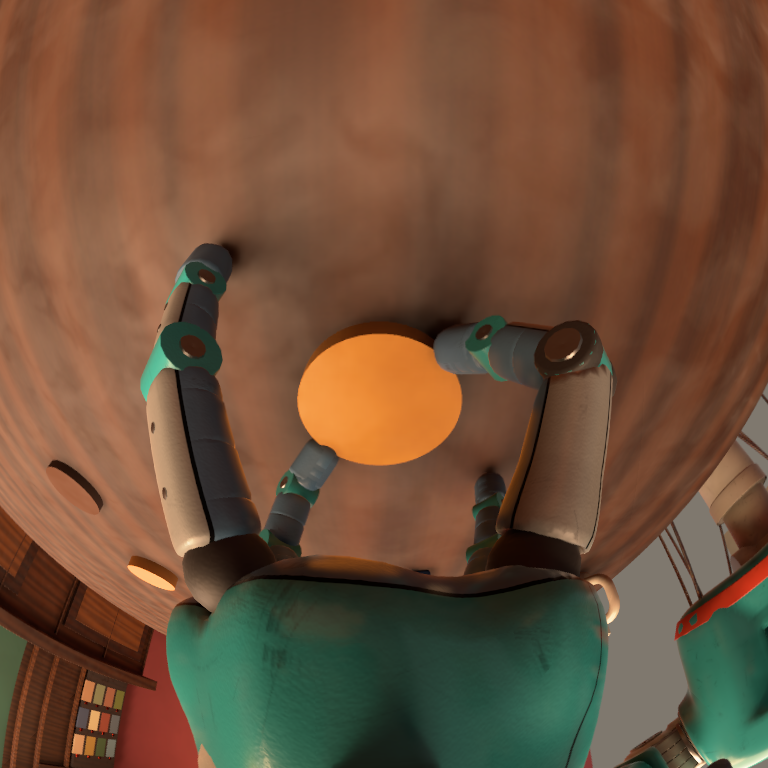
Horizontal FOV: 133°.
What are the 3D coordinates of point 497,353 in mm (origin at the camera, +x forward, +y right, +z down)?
(78, 28, -8)

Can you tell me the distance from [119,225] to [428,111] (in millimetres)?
115

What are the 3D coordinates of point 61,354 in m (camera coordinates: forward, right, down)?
(0.115, -0.170, -0.016)

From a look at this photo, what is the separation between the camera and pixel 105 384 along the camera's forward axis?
126 millimetres

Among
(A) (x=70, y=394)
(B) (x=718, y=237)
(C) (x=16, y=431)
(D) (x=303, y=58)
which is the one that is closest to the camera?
(D) (x=303, y=58)

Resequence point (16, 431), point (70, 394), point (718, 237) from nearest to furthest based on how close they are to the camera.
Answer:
point (718, 237) < point (70, 394) < point (16, 431)

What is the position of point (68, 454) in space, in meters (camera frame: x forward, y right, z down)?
(0.160, -0.232, 0.052)

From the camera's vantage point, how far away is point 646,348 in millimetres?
120

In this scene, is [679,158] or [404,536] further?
[404,536]

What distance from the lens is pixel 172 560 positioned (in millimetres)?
243

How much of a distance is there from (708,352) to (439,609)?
20.1 cm

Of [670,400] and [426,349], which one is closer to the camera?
[426,349]

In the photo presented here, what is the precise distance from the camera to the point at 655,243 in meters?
0.092

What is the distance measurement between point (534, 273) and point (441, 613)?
0.108m

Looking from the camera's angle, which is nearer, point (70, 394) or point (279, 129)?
point (279, 129)

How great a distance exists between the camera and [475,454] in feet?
0.503

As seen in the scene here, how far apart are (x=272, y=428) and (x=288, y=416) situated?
0.038 ft

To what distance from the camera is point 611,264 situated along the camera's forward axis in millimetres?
99

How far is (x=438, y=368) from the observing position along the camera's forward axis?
0.110 meters

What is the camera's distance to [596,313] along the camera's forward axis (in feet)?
0.364

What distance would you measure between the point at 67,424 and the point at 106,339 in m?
0.096

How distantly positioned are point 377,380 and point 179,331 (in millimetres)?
68

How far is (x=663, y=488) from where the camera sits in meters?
0.192
